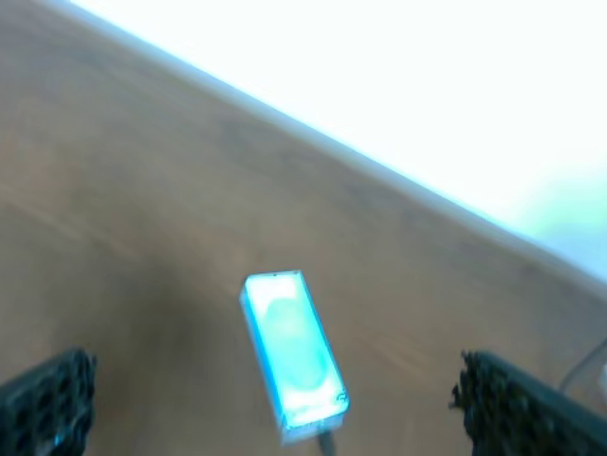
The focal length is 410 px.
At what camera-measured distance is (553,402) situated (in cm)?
7.0

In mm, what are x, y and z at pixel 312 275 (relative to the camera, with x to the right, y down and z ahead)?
(10, 53, 464)

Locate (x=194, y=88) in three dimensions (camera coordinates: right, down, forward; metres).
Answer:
(-0.153, -0.195, 0.563)

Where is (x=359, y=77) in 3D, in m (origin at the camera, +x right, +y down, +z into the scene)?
(0.079, -0.213, 0.589)

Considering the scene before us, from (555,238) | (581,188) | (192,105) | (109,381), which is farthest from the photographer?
(555,238)

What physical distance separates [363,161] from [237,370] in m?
0.408

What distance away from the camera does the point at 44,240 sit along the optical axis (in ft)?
1.109

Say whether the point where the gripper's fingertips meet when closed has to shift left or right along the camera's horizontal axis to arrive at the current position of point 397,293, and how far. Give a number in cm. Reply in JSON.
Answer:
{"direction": "right", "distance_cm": 12.2}

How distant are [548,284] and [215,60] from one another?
0.641 m

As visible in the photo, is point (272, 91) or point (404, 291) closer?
point (404, 291)

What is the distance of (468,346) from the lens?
0.518m

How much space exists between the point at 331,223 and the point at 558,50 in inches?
14.24

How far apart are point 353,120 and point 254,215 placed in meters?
0.258

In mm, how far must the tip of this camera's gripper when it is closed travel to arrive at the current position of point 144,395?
259

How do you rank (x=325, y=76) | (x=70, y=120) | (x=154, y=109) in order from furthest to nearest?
(x=325, y=76) → (x=154, y=109) → (x=70, y=120)

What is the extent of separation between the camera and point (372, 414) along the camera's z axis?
395 mm

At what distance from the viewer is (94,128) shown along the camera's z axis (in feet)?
1.430

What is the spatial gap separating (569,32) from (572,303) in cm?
42.4

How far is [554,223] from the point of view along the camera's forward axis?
2.412 feet

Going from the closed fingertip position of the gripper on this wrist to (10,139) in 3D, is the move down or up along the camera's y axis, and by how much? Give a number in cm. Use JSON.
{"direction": "up", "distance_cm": 11.9}

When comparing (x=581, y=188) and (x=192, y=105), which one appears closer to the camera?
(x=192, y=105)

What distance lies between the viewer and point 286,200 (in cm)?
51.6

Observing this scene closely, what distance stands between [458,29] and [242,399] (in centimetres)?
50.5

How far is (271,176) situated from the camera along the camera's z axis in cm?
53.0

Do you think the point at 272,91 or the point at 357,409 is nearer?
the point at 357,409

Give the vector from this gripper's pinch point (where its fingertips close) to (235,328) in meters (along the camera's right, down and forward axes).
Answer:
(-0.056, 0.059, 0.282)

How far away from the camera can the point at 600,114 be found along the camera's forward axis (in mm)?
593
